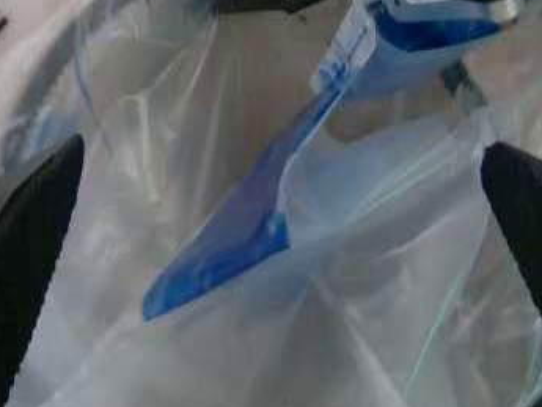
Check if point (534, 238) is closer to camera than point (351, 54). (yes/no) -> Yes.
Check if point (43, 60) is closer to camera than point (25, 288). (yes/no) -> No.
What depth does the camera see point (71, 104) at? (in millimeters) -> Approximately 216 mm.
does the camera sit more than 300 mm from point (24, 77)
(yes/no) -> No.
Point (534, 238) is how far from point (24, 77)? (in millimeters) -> Approximately 194 mm.
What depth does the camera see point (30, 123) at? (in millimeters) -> Approximately 212 mm.
